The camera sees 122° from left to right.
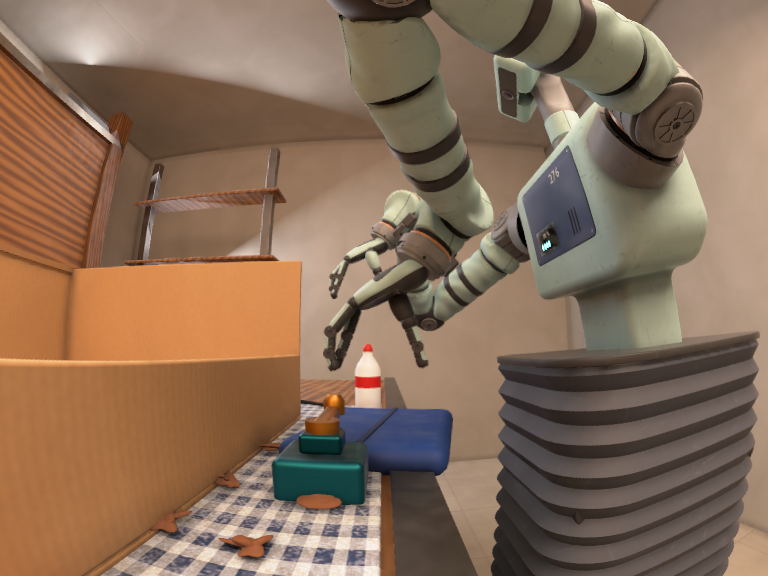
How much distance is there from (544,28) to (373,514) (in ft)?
1.34

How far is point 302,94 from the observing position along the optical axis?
2.30 m

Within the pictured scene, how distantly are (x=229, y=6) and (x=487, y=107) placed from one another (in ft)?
6.40

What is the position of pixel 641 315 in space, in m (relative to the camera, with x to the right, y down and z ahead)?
(0.348, 0.037, 0.399)

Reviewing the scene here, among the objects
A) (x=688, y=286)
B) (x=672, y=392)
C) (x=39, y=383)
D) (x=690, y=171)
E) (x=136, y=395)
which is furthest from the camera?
(x=688, y=286)

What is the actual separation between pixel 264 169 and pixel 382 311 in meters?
1.60

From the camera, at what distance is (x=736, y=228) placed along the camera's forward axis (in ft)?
3.37

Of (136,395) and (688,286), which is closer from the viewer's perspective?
(136,395)

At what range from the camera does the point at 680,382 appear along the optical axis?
30.5cm

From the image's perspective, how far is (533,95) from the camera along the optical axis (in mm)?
548

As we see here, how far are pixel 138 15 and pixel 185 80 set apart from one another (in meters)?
0.68

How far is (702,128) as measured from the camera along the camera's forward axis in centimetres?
113.9

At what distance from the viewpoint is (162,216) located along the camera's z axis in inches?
111.70

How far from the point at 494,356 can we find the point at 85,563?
276.3 centimetres

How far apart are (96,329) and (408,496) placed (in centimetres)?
88.5

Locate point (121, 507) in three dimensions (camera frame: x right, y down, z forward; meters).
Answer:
(-0.172, 0.144, 0.160)

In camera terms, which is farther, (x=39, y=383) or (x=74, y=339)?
(x=74, y=339)

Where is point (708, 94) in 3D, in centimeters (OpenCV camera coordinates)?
(155.5, -92.7, 103.5)

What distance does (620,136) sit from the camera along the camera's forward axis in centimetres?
31.5

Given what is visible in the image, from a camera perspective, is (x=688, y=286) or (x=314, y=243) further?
(x=314, y=243)

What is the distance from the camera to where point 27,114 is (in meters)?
1.08

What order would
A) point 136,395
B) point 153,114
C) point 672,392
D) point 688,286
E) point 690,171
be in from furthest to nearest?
point 153,114 → point 688,286 → point 690,171 → point 672,392 → point 136,395

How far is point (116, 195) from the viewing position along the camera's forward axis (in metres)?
2.48
